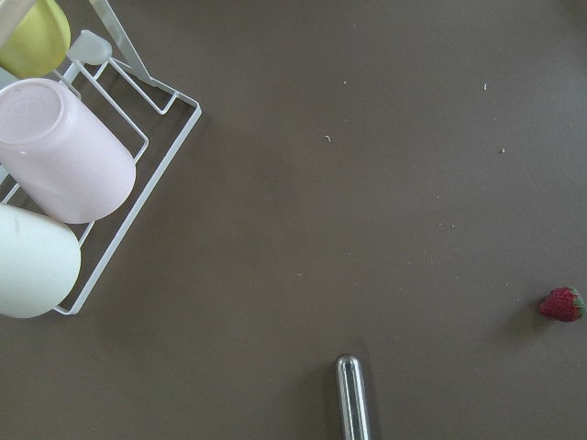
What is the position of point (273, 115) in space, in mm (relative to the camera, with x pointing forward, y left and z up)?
(429, 20, 107)

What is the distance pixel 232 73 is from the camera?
436mm

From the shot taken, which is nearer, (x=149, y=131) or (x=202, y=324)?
(x=202, y=324)

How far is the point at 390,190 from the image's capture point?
1.374ft

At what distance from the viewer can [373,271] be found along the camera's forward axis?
0.402 metres

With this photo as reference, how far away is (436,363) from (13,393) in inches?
14.72

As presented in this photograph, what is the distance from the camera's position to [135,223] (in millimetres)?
402

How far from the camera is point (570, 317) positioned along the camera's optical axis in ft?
1.242

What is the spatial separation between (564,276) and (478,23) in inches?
10.99

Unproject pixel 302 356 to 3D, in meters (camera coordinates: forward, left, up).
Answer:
(0.384, -0.007, -0.120)

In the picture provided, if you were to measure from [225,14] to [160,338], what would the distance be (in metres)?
0.334

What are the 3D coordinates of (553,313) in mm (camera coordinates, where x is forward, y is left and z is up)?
(388, -237, -84)

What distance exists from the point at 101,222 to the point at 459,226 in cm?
34.2

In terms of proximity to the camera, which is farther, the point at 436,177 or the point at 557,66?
the point at 557,66

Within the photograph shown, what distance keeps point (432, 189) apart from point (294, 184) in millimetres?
136

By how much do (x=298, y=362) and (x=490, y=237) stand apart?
21.9 centimetres

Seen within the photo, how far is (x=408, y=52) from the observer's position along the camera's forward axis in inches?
17.69

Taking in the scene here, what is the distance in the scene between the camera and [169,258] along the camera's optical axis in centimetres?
39.7

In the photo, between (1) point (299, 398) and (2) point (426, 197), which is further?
(2) point (426, 197)

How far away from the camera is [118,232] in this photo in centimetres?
39.4

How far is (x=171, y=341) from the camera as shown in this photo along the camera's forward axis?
38.2 cm
